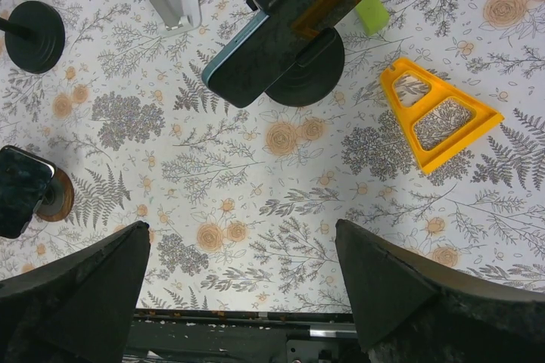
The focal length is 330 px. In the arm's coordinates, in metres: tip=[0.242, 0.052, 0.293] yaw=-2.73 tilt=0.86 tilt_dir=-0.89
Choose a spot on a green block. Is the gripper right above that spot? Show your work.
Green block: pixel (375, 23)
Going straight down, the gripper lands at: (309, 186)
Gap right in the image ≈ 0.075 m
Gap up in the image ≈ 0.189 m
Image right, in the arm's axes = (cos(yaw), sin(yaw)) = (cos(-2.73), sin(-2.73)) = (-0.916, -0.400)
Image up, in the arm's axes = (-sin(yaw), cos(yaw)) = (0.400, -0.916)
Move = gap right · image right + gap up · image up = 0.075 · (-0.916, -0.400) + 0.189 · (0.400, -0.916) = (0.007, -0.203) m
Target = tip + move = (0.242, 0.052) + (0.007, -0.203) = (0.249, -0.151) m
Distance to move = √(0.007² + (-0.203)²) = 0.203 m
Lined up (within 0.02 m)? 0.203 ≥ 0.02, so no
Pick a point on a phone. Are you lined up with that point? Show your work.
Phone: pixel (19, 178)
Going straight down, the gripper lands at: (309, 186)
Gap right in the image ≈ -0.386 m
Gap up in the image ≈ 0.011 m
Image right, in the arm's axes = (cos(yaw), sin(yaw)) = (cos(-2.73), sin(-2.73)) = (-0.916, -0.400)
Image up, in the arm's axes = (-sin(yaw), cos(yaw)) = (0.400, -0.916)
Move = gap right · image right + gap up · image up = -0.386 · (-0.916, -0.400) + 0.011 · (0.400, -0.916) = (0.358, 0.144) m
Target = tip + move = (0.242, 0.052) + (0.358, 0.144) = (0.600, 0.196) m
Distance to move = √(0.358² + 0.144²) = 0.386 m
Lined up (within 0.02 m)? 0.386 ≥ 0.02, so no
